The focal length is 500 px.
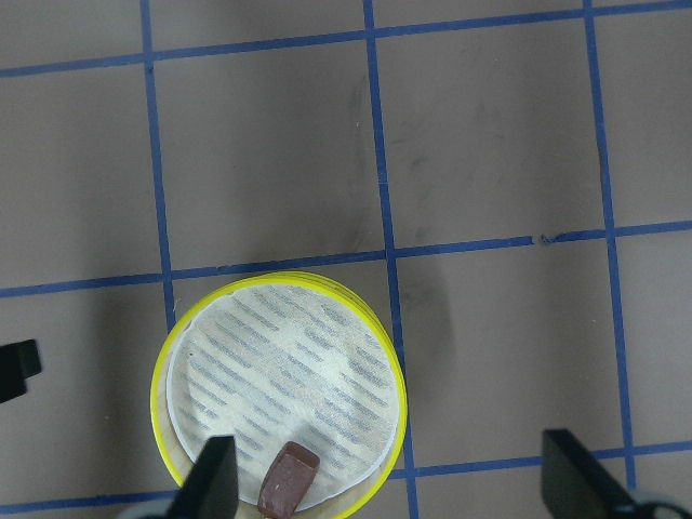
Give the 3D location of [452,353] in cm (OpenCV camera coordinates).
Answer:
(10.9, 10.6, 54.5)

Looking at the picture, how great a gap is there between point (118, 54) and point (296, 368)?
392mm

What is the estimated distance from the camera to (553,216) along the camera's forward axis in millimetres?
542

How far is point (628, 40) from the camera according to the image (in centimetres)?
53.8

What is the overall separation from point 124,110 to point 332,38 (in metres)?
0.240

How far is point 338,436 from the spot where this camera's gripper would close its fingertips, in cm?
32.0

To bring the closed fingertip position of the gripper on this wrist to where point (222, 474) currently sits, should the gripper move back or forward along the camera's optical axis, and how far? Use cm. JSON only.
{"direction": "back", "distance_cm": 3.1}

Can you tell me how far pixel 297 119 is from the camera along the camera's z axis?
543mm

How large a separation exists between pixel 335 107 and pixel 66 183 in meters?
0.306

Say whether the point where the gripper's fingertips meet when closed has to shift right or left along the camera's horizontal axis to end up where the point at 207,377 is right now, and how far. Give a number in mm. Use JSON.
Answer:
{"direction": "left", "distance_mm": 145}

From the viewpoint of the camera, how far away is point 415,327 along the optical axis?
0.545 m

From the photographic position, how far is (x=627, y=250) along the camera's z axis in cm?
54.1

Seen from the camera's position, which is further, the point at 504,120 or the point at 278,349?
the point at 504,120

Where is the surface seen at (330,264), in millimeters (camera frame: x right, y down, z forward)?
(-24, 9, 545)

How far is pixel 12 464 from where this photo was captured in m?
0.551

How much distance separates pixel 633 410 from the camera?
0.543m

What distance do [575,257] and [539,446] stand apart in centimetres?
20.9

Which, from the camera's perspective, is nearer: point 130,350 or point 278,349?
point 278,349

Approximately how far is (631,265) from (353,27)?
15.66 inches

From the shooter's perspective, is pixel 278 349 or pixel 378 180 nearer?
pixel 278 349

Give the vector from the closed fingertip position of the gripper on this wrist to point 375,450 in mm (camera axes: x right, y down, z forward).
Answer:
(10, 117, 296)

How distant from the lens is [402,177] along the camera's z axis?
0.543 metres

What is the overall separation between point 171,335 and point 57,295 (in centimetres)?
20.3

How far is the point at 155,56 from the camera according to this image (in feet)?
1.784

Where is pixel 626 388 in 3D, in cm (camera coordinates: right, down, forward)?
(29.8, 14.4, 54.3)
